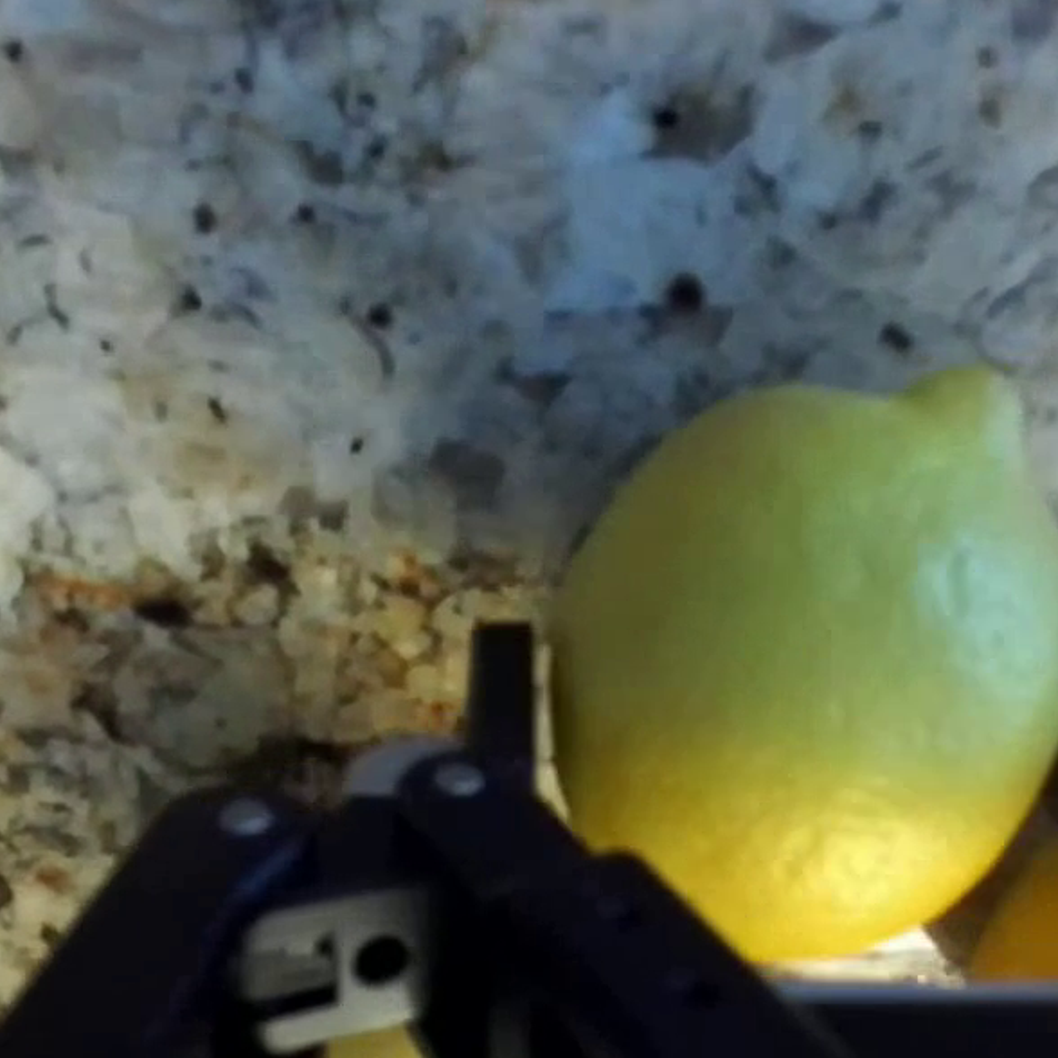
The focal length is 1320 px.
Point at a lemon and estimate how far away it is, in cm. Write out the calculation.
Pixel: (819, 592)
Opposite edges: (786, 387), (844, 953)
Size in pixels = sqrt((844 - 786)^2 + (953 - 387)^2) = 569 px
Physical size: about 6.1 cm
Distance = focal length * physical size / size in pixels = 1320 * 6.1 / 569 = 14.2 cm
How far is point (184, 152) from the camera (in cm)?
16.3
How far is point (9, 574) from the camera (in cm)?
19.0
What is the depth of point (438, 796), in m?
0.119
